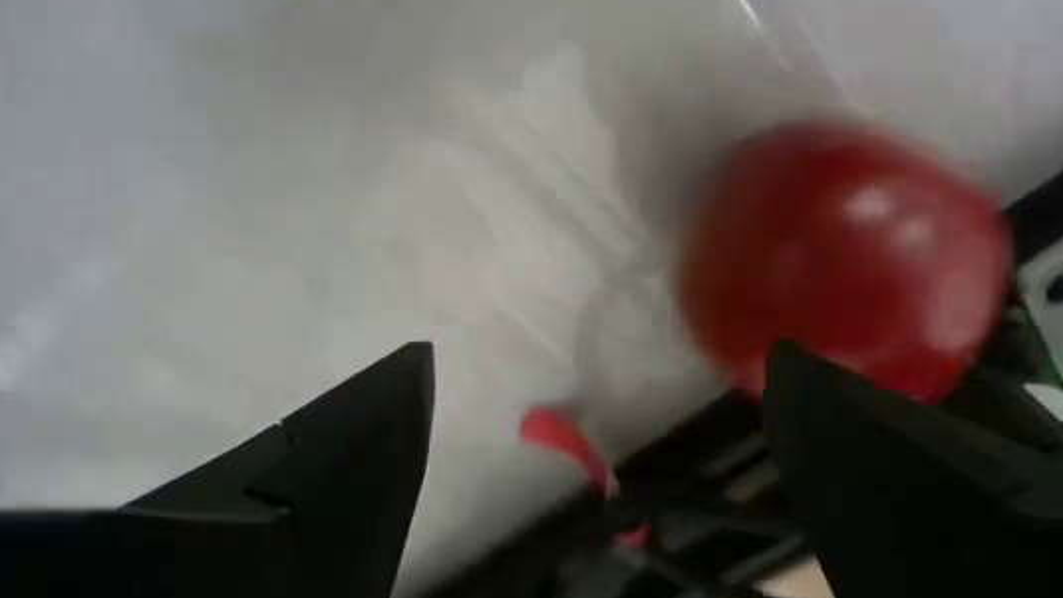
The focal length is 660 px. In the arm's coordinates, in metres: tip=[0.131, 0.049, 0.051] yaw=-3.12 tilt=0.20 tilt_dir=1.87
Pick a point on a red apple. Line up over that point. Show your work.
Red apple: pixel (847, 261)
Where the gripper would land: (583, 209)
Gap right in the image: about 0.053 m
Gap up in the image: about 0.003 m
Image right, in the arm's axes = (cos(yaw), sin(yaw)) = (cos(-3.12), sin(-3.12)) = (-1.000, -0.022)
Image up, in the arm's axes = (-sin(yaw), cos(yaw)) = (0.022, -1.000)
Move = gap right * image right + gap up * image up = 0.053 * (-1.000, -0.022) + 0.003 * (0.022, -1.000) = (-0.053, -0.004) m
New position = tip + move = (0.131, 0.049) + (-0.053, -0.004) = (0.078, 0.045) m
Length of the move = sqrt((-0.053)^2 + (-0.004)^2) = 0.053 m
Lined up to begin with (within 0.02 m)? 0.053 >= 0.02, so no
